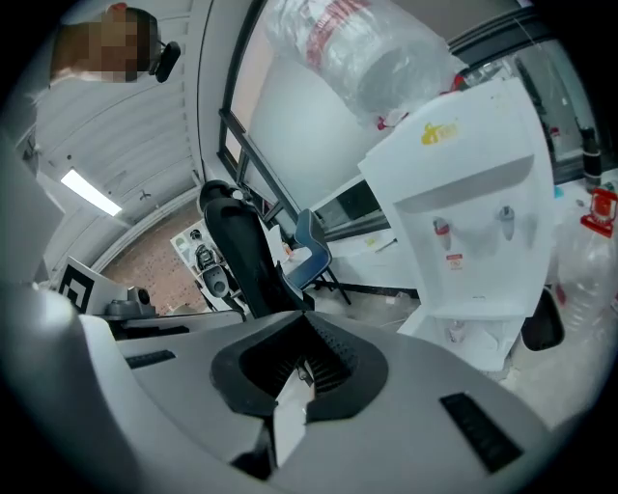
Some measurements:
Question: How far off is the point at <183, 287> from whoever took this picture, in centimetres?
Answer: 239.2 cm or so.

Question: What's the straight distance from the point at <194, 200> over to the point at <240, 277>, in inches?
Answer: Looks like 130.3 in.

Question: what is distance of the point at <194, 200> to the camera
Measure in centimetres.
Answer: Roughly 263.7 cm.

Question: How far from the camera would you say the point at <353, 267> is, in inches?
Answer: I'd estimate 40.2 in.

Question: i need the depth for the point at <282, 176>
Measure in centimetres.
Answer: Approximately 151.9 cm.

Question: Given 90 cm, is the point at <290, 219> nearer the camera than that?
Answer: No

